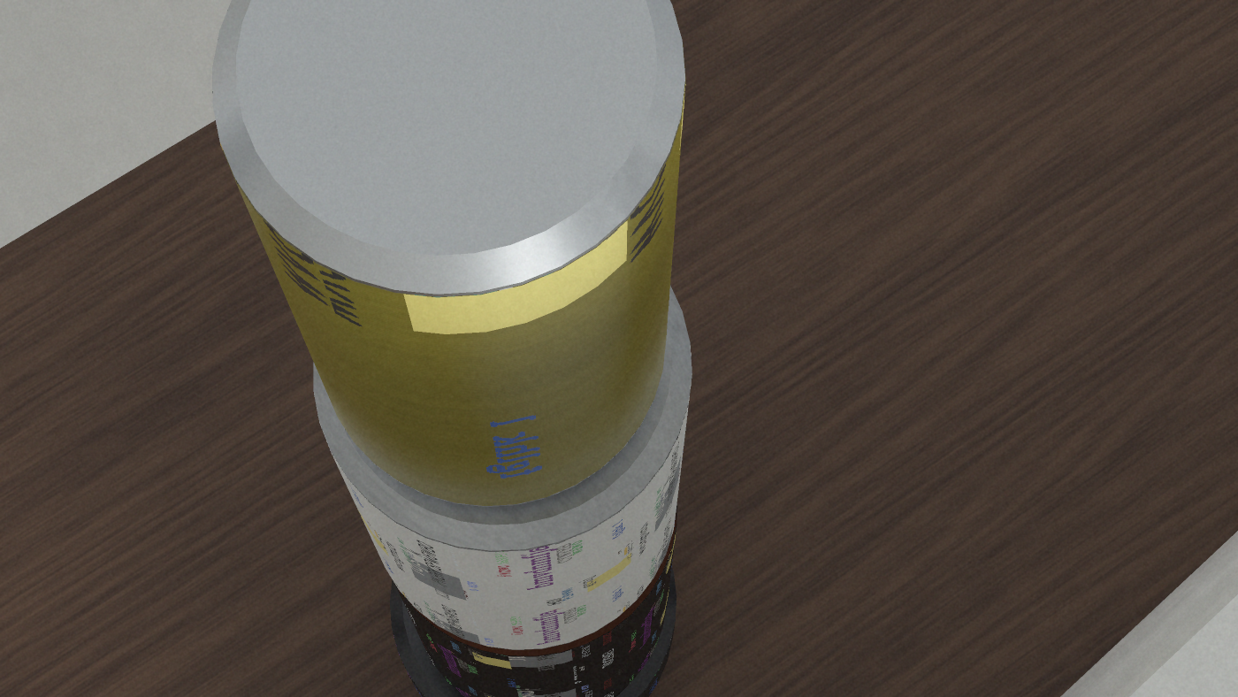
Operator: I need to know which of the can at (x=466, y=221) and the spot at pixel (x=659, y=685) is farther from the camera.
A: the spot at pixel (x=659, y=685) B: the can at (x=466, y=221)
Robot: A
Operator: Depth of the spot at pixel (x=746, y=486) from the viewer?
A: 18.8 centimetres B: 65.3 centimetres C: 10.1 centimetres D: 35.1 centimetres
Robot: B
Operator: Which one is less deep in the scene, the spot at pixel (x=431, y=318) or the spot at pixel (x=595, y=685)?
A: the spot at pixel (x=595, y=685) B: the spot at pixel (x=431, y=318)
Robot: B
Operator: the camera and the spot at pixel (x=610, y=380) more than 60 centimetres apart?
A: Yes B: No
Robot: B
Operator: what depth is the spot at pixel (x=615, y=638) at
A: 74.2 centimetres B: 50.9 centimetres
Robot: B
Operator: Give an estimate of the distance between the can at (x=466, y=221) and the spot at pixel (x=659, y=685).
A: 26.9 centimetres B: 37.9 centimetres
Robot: B
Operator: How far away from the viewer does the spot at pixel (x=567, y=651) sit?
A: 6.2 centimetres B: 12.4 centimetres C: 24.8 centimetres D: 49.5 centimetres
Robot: D
